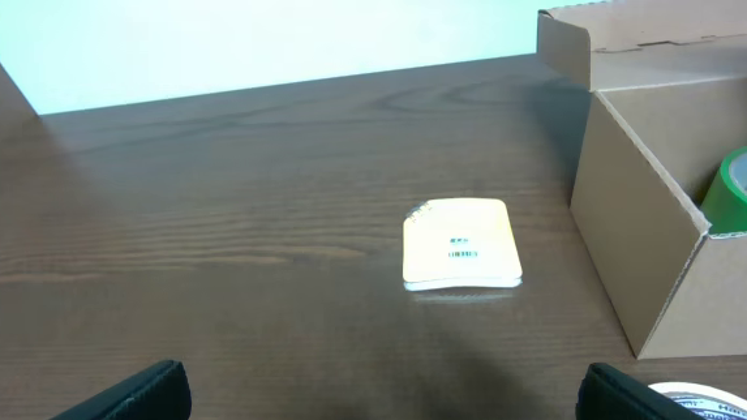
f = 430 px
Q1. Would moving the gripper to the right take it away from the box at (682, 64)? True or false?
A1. False

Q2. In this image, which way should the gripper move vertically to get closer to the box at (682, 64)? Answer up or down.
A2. Up

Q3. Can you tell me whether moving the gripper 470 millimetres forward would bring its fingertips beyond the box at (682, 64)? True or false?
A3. True

